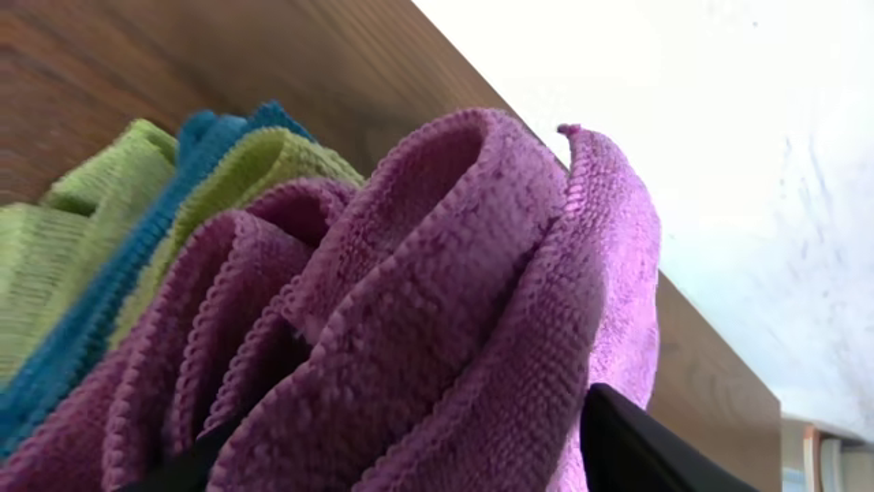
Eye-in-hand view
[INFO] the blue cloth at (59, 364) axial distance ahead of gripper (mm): 15
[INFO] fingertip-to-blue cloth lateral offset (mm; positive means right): -95
